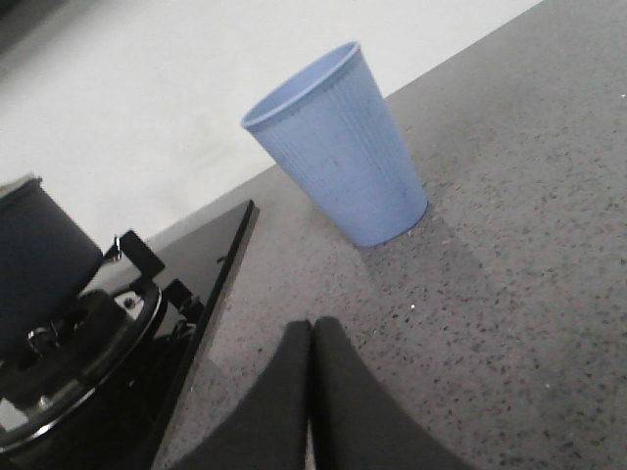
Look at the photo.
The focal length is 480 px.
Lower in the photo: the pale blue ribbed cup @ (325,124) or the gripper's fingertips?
the gripper's fingertips
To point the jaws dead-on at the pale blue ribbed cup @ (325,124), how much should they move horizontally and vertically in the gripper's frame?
0.1 inches right, then 1.2 inches up
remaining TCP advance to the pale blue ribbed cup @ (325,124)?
6.1 inches
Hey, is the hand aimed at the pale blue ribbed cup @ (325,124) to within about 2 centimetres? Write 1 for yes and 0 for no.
0
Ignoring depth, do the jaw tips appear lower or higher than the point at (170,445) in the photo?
higher
